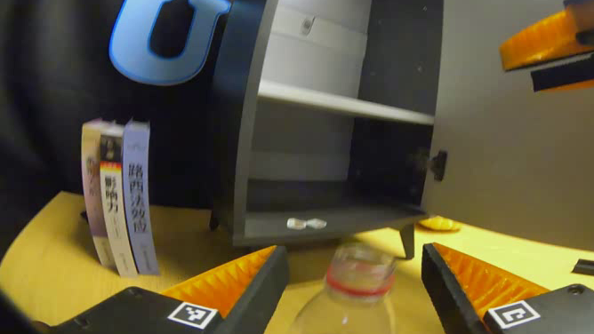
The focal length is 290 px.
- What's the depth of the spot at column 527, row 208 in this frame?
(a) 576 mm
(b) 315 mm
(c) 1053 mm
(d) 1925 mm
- (b) 315 mm
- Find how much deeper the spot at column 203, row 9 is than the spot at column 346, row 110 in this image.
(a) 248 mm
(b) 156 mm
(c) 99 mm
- (a) 248 mm
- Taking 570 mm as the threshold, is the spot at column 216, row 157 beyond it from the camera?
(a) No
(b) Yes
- (a) No
